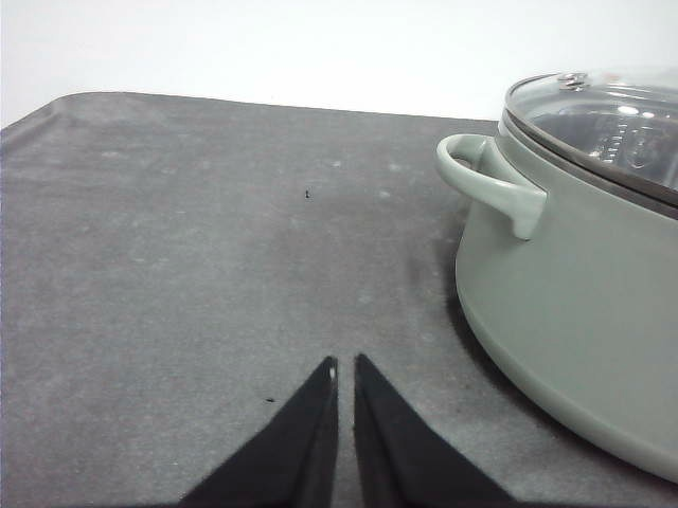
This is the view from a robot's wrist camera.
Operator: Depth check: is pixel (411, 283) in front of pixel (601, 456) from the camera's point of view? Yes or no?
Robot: no
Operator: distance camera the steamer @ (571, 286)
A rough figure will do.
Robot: 8 in
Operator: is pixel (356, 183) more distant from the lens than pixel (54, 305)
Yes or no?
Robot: yes
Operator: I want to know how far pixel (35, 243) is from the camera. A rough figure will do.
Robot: 14 in
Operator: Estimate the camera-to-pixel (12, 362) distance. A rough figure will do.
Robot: 11 in
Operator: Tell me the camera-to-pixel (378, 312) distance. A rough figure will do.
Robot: 13 in
